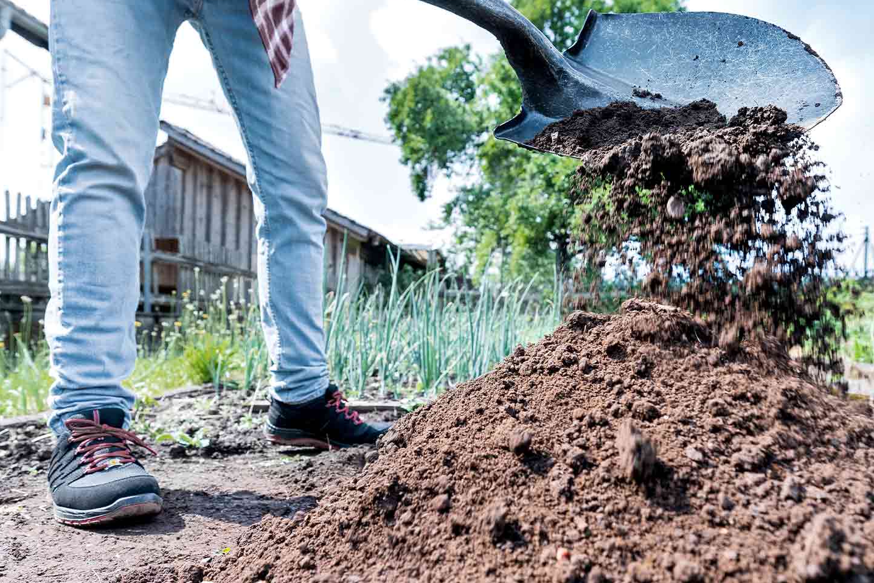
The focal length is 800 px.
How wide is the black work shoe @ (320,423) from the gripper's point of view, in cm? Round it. 12
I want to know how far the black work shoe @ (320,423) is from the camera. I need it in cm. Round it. 145
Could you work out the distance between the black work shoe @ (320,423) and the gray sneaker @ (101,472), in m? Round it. 0.44
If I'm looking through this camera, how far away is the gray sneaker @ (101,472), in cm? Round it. 109
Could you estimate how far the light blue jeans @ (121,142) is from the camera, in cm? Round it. 117
